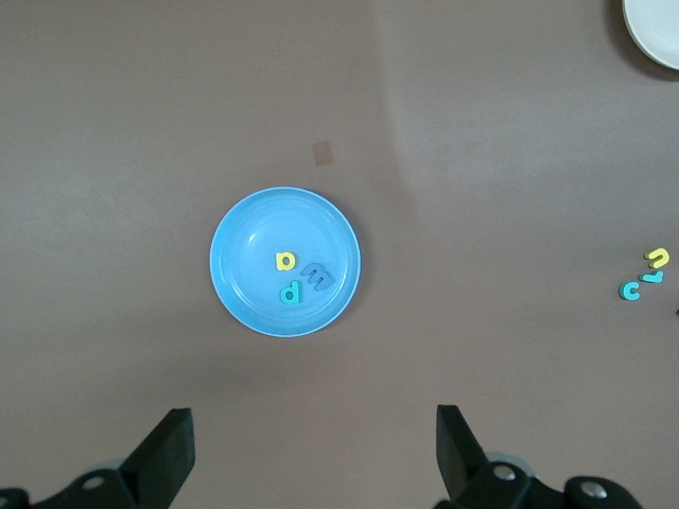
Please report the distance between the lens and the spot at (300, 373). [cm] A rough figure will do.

About 58 cm.

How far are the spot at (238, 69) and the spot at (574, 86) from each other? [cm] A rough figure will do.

About 44 cm.

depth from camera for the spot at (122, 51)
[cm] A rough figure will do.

About 54 cm.

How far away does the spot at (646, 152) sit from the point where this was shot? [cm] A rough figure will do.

About 54 cm.

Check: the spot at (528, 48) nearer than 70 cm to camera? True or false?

True.

